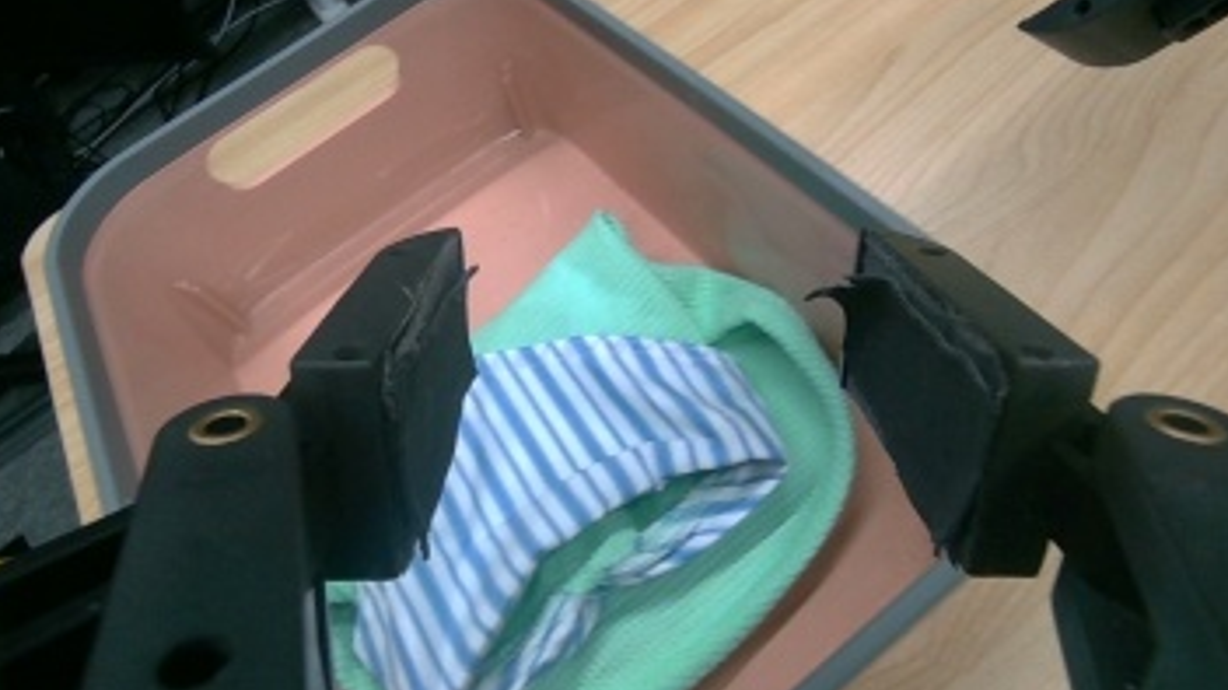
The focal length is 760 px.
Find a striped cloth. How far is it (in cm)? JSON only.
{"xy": [614, 422], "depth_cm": 23.1}
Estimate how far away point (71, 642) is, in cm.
6.2
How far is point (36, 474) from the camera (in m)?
1.165
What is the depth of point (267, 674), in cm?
4.8
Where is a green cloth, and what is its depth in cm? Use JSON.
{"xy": [673, 621], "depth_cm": 21.5}
